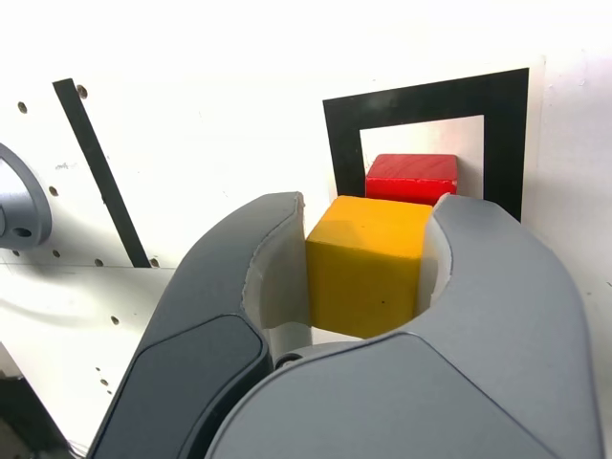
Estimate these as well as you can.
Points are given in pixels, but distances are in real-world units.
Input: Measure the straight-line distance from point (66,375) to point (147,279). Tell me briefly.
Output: The distance of point (66,375) from point (147,279) is about 0.244 m.
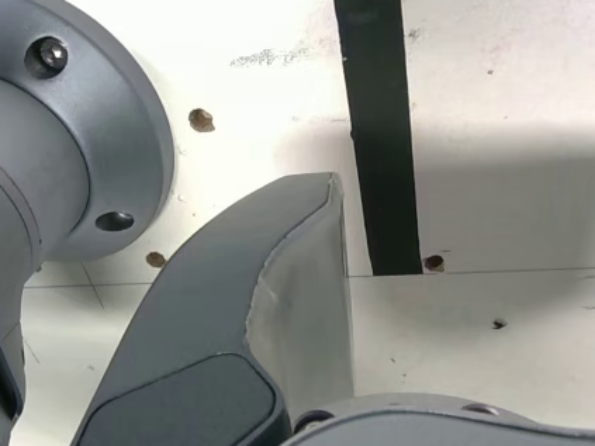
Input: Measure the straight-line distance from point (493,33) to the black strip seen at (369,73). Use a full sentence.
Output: The distance of point (493,33) from the black strip seen at (369,73) is about 0.040 m.
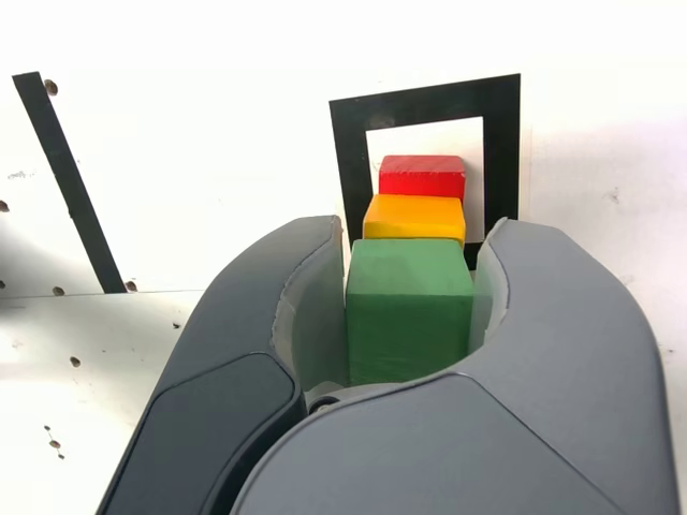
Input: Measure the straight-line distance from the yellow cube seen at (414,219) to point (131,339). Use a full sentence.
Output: The distance of the yellow cube seen at (414,219) from point (131,339) is about 0.256 m.
